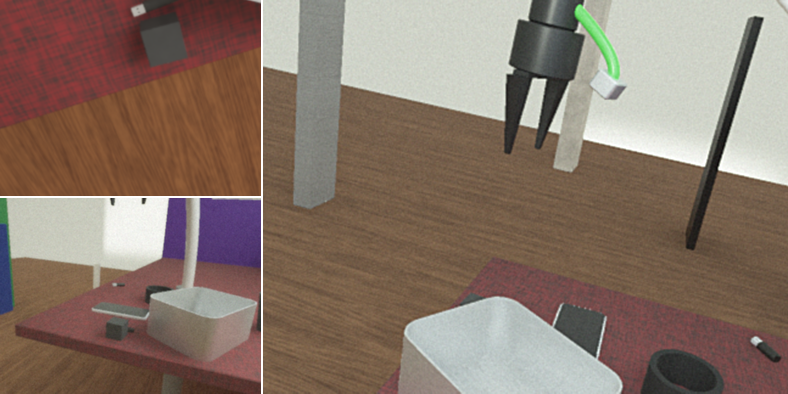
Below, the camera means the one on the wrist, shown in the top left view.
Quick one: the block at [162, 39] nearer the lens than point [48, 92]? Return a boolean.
True
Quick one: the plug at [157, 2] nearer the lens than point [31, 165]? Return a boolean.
True
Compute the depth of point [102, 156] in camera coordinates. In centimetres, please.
123.6
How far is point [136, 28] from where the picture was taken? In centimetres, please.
37.2
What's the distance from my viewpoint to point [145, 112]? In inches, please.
45.6
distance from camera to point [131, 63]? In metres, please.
0.389
